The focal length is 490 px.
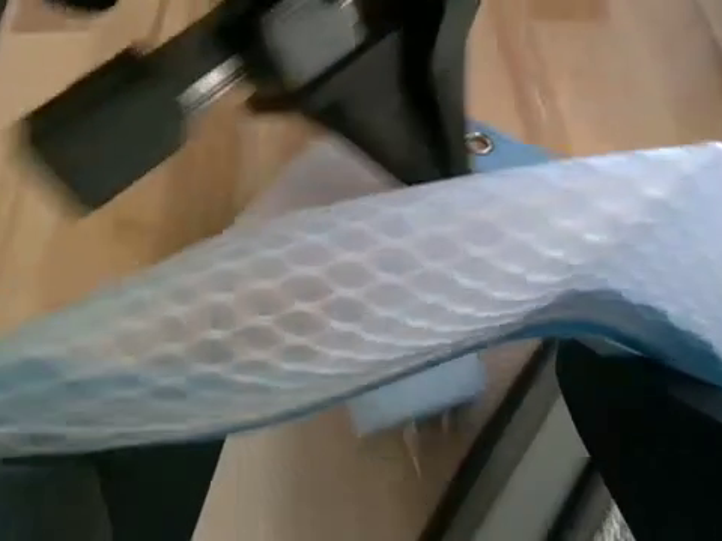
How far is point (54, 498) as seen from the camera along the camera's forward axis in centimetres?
5.0

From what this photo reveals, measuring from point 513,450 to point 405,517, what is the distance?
4.2cm

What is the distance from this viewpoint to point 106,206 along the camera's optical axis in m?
0.204

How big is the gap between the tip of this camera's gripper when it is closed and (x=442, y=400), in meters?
0.066

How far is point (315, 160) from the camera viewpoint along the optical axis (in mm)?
212

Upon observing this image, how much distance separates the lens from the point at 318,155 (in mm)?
213

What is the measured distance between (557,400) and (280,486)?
98mm

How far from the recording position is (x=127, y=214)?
0.664ft

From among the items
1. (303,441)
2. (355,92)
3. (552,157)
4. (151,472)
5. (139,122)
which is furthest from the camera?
(552,157)

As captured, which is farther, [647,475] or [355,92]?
[355,92]

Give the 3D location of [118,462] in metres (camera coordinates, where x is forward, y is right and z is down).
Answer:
(0.061, -0.031, 0.024)

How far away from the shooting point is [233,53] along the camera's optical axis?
0.412 ft

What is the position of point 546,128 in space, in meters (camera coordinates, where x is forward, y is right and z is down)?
(0.221, 0.084, -0.064)

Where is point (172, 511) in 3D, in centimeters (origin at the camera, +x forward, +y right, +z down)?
(7.6, -3.0, 3.8)

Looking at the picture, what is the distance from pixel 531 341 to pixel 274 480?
10.2cm

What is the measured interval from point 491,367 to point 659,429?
99mm

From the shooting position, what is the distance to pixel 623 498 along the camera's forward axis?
0.085 meters

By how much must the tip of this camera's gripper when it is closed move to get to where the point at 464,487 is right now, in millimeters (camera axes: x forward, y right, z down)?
(49, 24, 52)

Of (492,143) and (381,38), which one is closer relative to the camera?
(381,38)

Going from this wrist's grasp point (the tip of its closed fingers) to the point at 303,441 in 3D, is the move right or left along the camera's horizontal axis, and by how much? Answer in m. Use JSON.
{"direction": "left", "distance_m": 0.029}

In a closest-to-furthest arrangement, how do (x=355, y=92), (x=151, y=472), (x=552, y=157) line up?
(x=151, y=472) < (x=355, y=92) < (x=552, y=157)

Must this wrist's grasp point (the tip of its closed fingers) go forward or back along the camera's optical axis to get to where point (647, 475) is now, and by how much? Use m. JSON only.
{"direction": "back", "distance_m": 0.030}

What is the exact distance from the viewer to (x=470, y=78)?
23.3 cm

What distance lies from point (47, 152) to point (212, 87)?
4.3 centimetres

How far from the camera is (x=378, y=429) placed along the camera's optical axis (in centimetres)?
16.6

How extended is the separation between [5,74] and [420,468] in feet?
0.855
